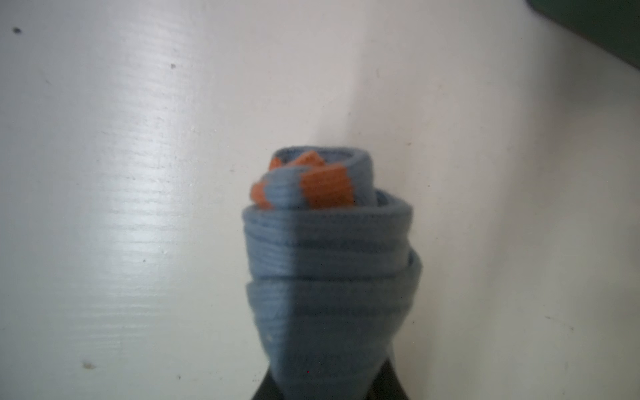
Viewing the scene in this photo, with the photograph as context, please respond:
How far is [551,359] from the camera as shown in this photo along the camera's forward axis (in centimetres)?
24.9

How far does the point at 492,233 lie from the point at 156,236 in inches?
9.75

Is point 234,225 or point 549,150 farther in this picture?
point 549,150

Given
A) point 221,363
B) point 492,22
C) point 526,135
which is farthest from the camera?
point 526,135

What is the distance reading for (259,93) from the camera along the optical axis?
12.6 centimetres

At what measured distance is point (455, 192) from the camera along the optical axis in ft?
0.582

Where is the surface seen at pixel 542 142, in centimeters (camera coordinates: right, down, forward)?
(19.3, -4.4, 20.1)

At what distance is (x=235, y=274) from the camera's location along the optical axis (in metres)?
0.135

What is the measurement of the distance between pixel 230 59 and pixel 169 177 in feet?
0.221

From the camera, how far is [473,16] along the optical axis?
0.532ft

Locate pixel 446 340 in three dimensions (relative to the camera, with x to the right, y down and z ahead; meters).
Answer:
(0.104, 0.119, 0.195)

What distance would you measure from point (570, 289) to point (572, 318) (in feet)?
0.123

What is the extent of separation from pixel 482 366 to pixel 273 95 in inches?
11.25

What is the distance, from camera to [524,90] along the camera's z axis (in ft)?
0.611

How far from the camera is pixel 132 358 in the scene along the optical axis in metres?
0.124

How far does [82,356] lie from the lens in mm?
118

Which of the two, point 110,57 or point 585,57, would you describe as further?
point 585,57
